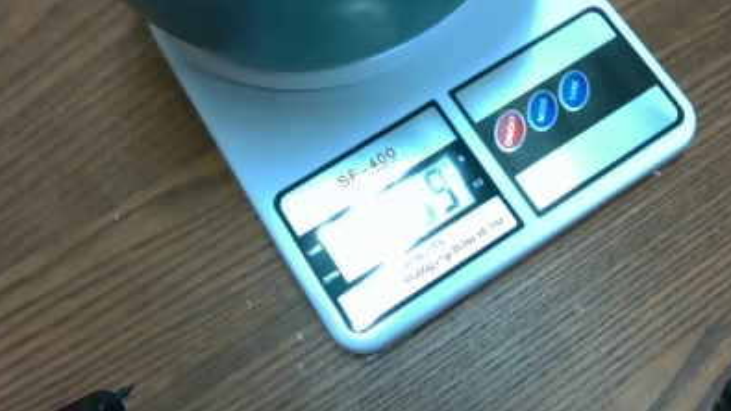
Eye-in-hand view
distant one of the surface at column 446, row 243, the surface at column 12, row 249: the surface at column 12, row 249
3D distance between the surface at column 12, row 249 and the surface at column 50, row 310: 3.2 centimeters
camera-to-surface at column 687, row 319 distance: 19.4 centimeters
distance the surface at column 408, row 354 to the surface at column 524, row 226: 5.9 centimeters
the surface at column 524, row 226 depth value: 20.0 centimeters
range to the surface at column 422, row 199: 20.5 centimeters
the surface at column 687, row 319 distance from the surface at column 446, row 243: 8.6 centimeters
